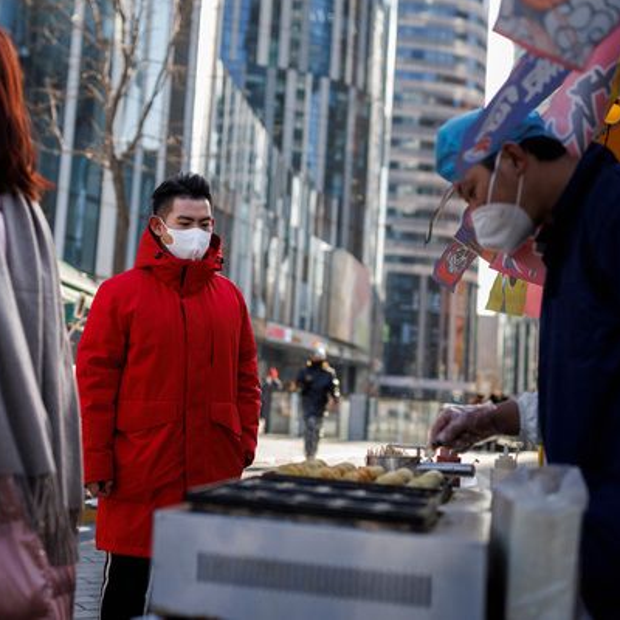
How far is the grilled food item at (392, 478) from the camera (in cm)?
260.1
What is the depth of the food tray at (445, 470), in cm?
335.2
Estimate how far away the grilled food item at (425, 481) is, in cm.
263.5
